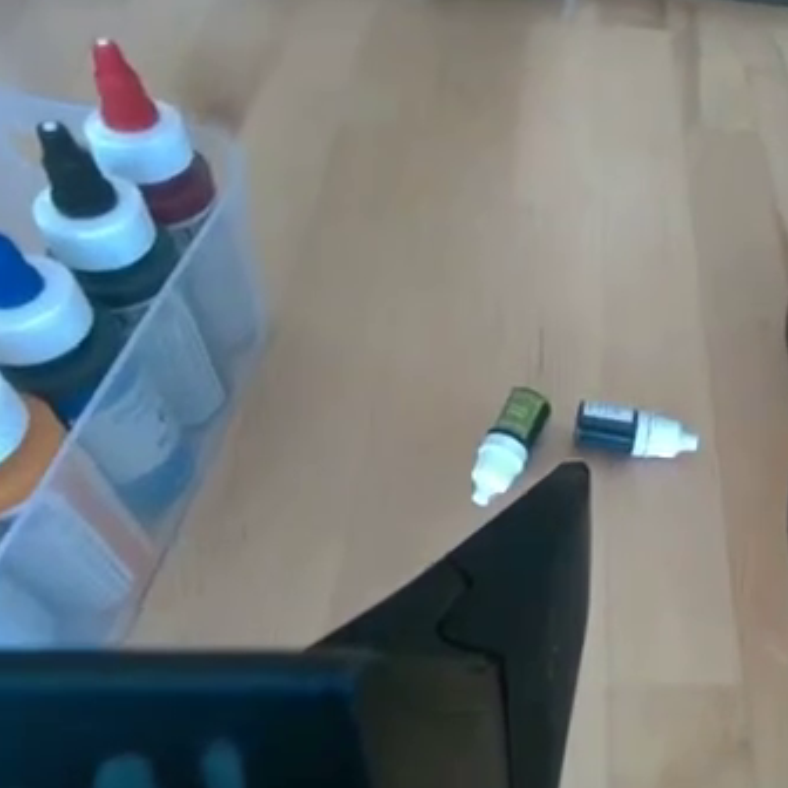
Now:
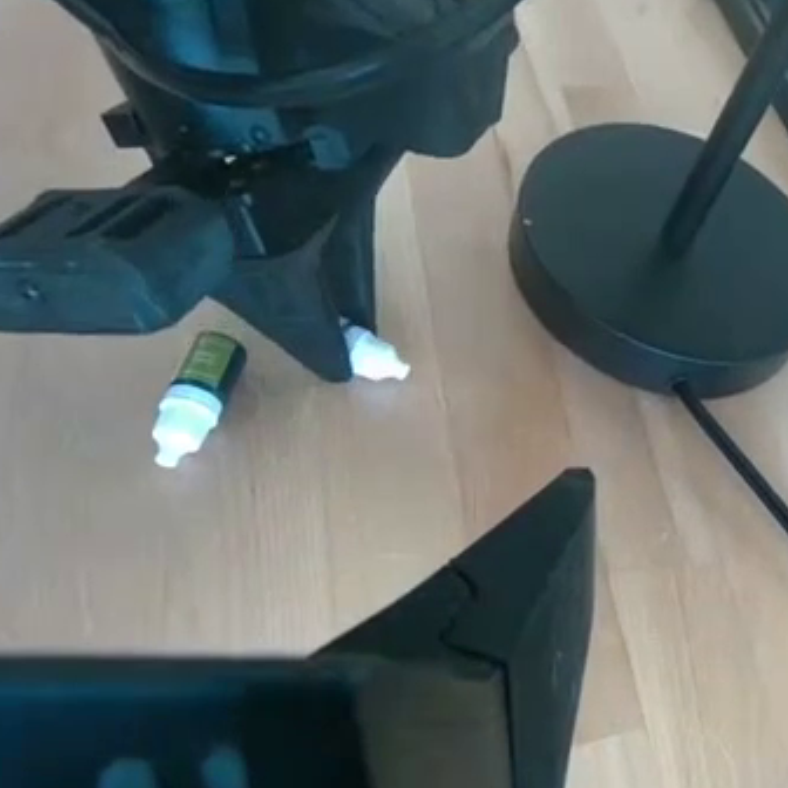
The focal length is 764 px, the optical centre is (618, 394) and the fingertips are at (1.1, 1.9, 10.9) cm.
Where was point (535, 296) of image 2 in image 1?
out of view
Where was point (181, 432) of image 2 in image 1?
[494, 475]
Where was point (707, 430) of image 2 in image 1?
out of view
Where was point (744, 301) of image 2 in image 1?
out of view
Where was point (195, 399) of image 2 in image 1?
[507, 447]
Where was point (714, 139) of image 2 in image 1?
out of view
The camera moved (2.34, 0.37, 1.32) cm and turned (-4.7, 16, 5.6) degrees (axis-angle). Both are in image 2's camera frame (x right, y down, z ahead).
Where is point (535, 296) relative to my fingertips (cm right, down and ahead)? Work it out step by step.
Match in image 1: out of view, so can't triangulate
Estimated depth: about 32.9 cm
Right of the camera = (x - centre x) * depth / focal length = (535 - 618) * 32.9 / 764 = -3.6 cm
Down from the camera = (y - centre y) * depth / focal length = (296 - 394) * 32.9 / 764 = -4.2 cm
Offset = (right, down, depth) - fingertips = (-3.6, -4.2, 32.9) - (1.1, 1.9, 10.9) = (-4.7, -6.1, 22.0) cm
Between the fingers? no
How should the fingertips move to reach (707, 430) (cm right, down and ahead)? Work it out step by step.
Match in image 1: out of view, so can't triangulate
Estimated depth: about 31.7 cm
Right of the camera = (x - centre x) * depth / focal length = (707 - 618) * 31.7 / 764 = 3.7 cm
Down from the camera = (y - centre y) * depth / focal length = (430 - 394) * 31.7 / 764 = 1.5 cm
Offset = (right, down, depth) - fingertips = (3.7, 1.5, 31.7) - (1.1, 1.9, 10.9) = (2.6, -0.4, 20.8) cm
Between the fingers? no
